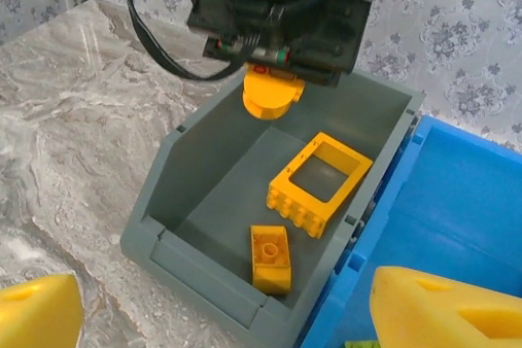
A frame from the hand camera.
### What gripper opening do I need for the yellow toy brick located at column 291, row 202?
I'd estimate 62 millimeters.

